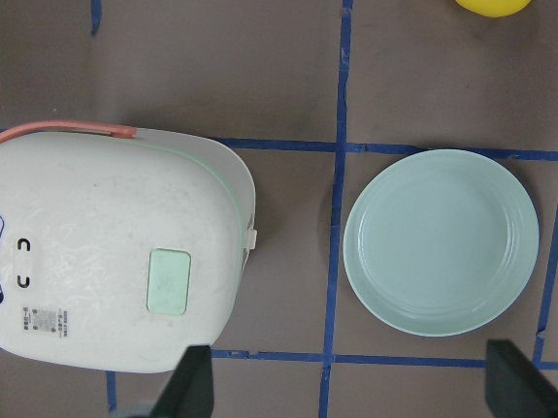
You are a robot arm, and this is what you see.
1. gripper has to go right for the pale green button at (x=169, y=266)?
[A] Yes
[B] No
[B] No
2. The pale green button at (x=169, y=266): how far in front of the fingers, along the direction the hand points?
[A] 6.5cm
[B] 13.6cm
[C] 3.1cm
[B] 13.6cm
